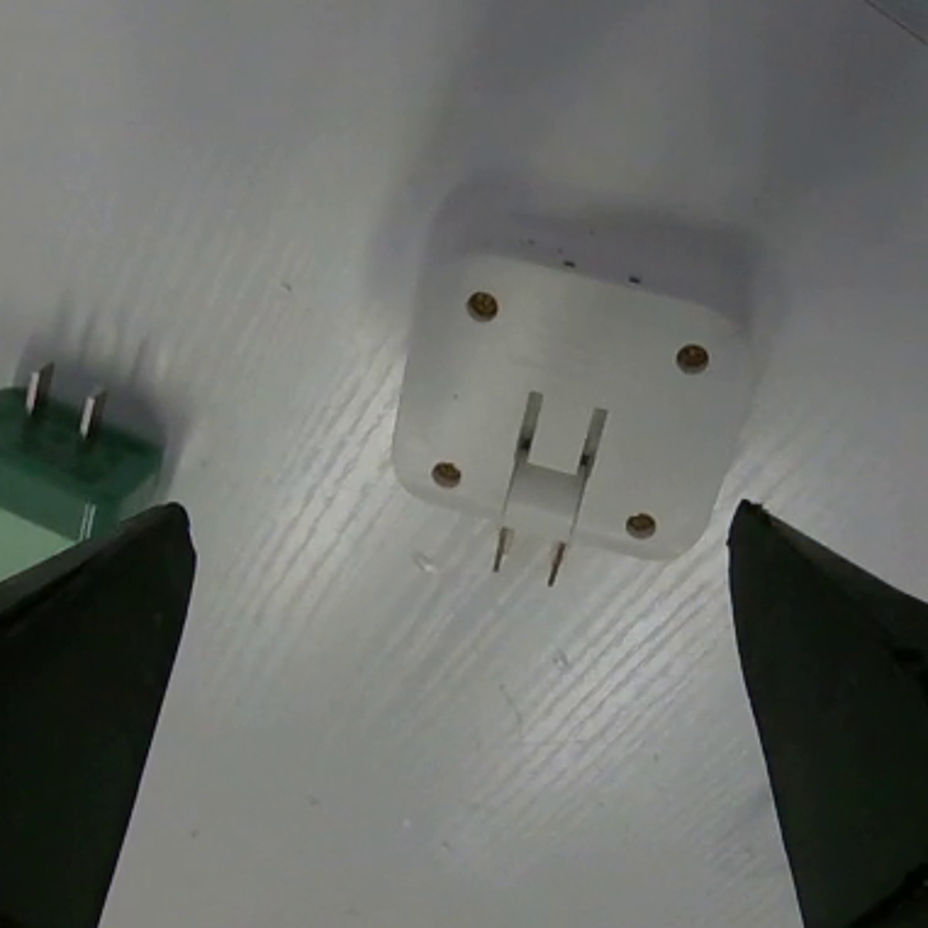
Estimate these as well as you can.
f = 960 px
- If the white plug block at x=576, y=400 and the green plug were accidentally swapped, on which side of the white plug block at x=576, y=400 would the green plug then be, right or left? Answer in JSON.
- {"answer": "right"}
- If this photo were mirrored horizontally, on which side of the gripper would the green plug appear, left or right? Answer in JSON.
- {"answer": "right"}
